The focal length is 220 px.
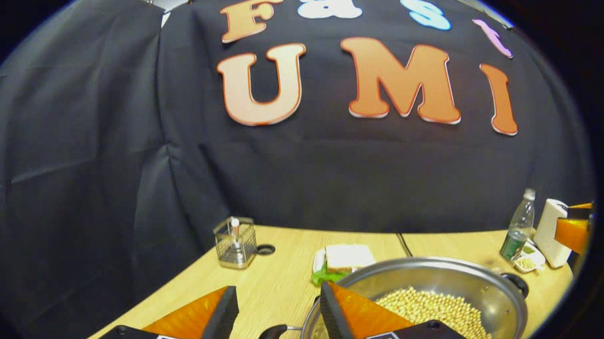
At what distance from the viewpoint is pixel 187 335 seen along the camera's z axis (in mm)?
51

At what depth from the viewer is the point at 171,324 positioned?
5.6 centimetres

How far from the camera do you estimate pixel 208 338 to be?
2.08 inches

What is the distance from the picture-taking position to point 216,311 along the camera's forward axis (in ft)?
0.254
